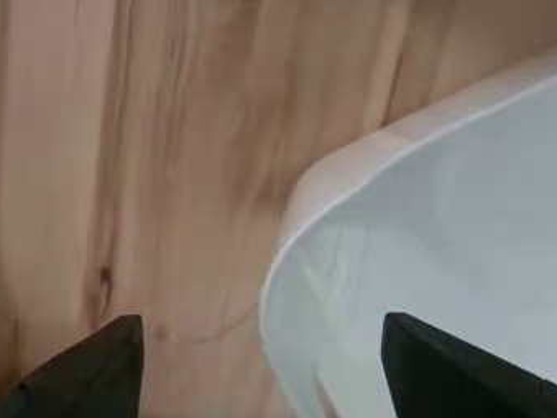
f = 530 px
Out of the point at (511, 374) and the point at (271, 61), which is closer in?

point at (511, 374)

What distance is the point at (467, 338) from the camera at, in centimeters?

21

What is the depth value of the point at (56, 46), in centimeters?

17

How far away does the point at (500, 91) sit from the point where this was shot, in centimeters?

18

